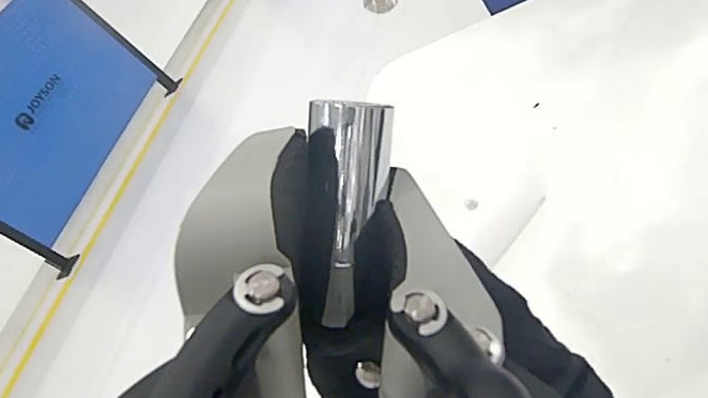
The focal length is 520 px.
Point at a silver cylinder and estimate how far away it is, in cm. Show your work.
Position in the image: (359, 128)
Opposite edges: (350, 102), (350, 318)
Apparent span = 318 − 102 = 216 px
True span ≈ 4.6 cm
Distance = focal length × true span ÷ apparent span = 520 × 4.6 ÷ 216 = 11.1 cm
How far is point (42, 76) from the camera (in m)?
2.934
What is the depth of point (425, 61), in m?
0.688
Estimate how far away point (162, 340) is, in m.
1.825
